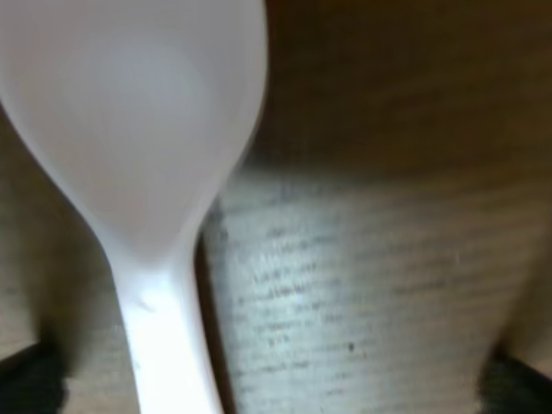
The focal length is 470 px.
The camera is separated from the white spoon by 2.1 inches.
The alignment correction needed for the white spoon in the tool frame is 0.6 inches left and 2.7 inches up.
